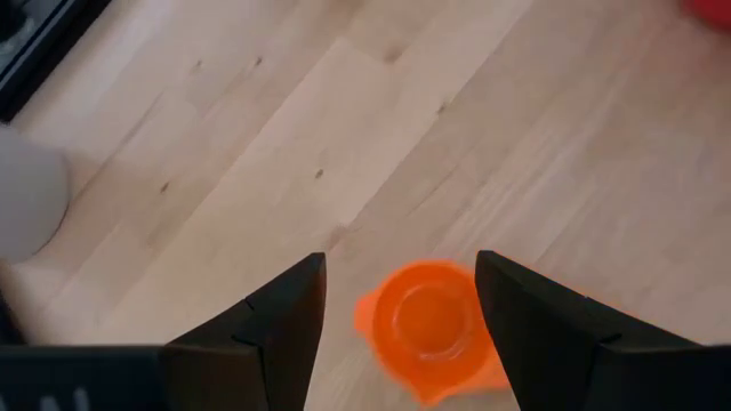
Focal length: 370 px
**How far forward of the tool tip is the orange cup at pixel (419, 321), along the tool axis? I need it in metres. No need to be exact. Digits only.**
0.06

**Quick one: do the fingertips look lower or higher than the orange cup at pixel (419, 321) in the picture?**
higher

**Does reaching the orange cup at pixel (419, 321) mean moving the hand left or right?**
right

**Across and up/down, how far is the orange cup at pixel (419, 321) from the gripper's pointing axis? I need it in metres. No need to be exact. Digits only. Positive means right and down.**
(0.02, 0.06)

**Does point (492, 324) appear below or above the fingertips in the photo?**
below

